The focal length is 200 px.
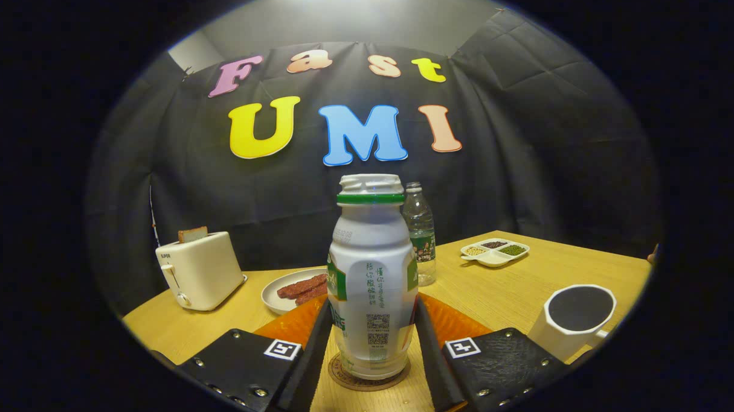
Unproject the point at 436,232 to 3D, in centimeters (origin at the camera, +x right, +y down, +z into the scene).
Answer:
(28.2, 12.2, 76.5)

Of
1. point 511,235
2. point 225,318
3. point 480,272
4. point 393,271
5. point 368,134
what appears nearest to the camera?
point 393,271

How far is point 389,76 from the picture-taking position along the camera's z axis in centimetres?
76.5

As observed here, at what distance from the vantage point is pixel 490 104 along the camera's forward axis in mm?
784

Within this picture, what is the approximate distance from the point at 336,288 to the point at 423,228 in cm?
26.7

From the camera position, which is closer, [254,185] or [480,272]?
[480,272]

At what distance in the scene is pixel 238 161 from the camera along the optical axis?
24.48 inches

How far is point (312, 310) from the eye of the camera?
4.27 inches

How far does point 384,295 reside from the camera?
0.10m

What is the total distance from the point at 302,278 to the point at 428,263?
0.931 ft

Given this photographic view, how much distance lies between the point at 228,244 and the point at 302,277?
0.22 m

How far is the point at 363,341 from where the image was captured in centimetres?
10.0

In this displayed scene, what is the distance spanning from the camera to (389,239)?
0.10 meters

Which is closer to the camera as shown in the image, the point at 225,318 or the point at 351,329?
the point at 351,329

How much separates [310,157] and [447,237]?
0.65 meters

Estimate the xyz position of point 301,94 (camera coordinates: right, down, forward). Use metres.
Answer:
(-0.283, -0.547, 0.680)

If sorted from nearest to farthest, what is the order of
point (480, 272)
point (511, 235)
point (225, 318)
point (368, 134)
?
1. point (225, 318)
2. point (480, 272)
3. point (511, 235)
4. point (368, 134)

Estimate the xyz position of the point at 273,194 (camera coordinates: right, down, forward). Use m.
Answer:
(-0.331, -0.051, 0.652)

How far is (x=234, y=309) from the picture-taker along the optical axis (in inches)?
10.94

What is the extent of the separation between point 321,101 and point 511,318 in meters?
0.94

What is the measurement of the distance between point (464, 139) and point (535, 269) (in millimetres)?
746

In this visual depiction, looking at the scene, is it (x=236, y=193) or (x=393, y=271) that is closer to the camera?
(x=393, y=271)

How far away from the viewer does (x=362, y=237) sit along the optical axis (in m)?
0.10
